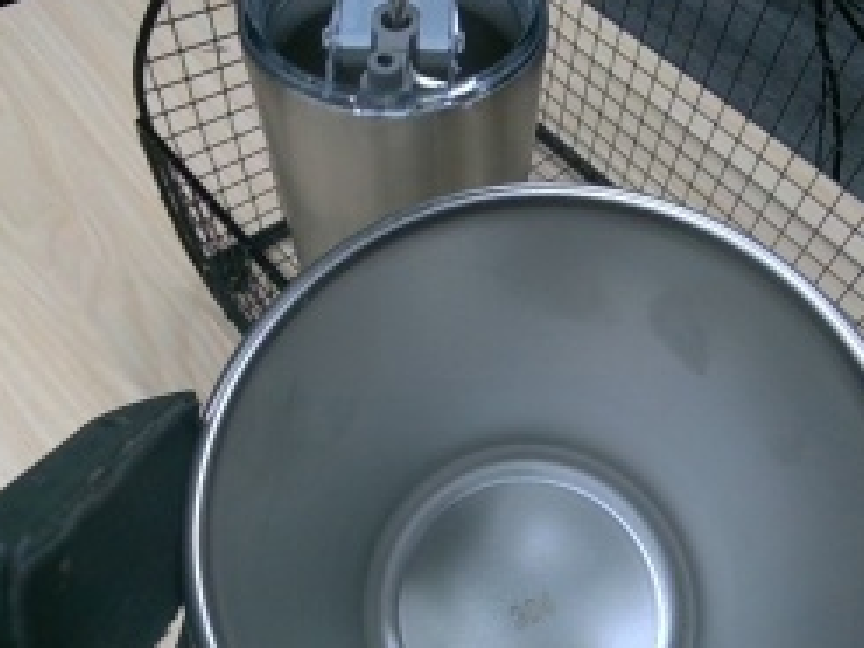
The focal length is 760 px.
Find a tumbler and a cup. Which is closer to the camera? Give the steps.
Tumbler: at (393, 113), depth ~ 18.9 cm
Cup: at (561, 390), depth ~ 10.7 cm
Comparison: 10.7 < 18.9
Answer: cup
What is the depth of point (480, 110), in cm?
19.8
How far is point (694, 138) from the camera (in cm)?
44.2
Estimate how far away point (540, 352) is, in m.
0.105
